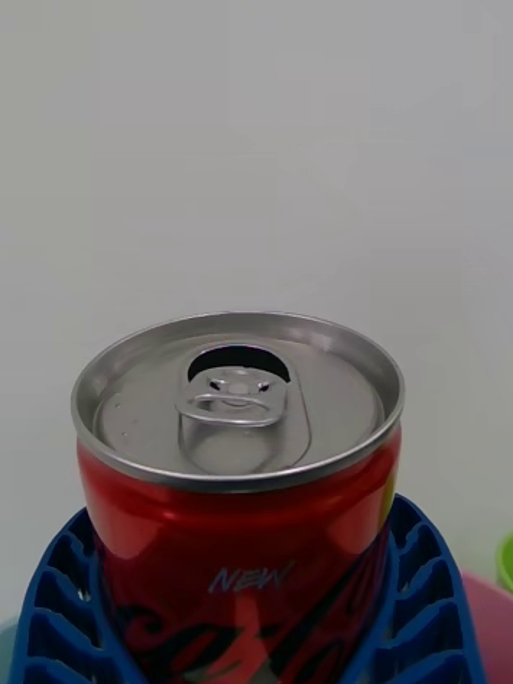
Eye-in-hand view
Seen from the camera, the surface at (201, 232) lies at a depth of 421 mm.
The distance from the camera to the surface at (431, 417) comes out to 478 mm.
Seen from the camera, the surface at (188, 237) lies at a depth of 420 mm.
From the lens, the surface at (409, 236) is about 453 mm away.
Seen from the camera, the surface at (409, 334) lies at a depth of 461 mm.
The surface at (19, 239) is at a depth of 398 mm.
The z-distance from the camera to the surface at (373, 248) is 446 mm.
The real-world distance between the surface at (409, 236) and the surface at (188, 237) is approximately 177 mm.
